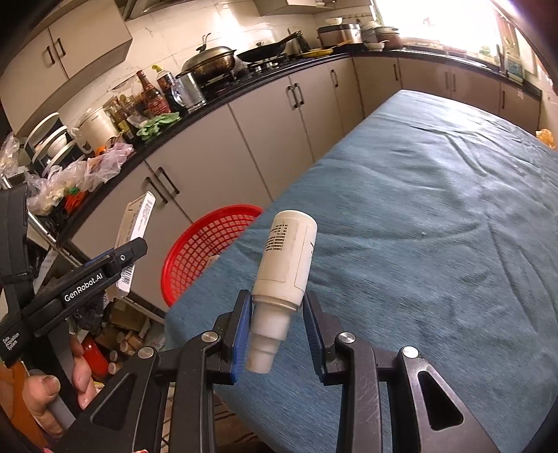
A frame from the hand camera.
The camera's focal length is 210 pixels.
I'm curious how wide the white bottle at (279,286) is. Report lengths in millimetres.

27 millimetres

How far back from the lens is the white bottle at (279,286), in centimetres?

11.1 centimetres

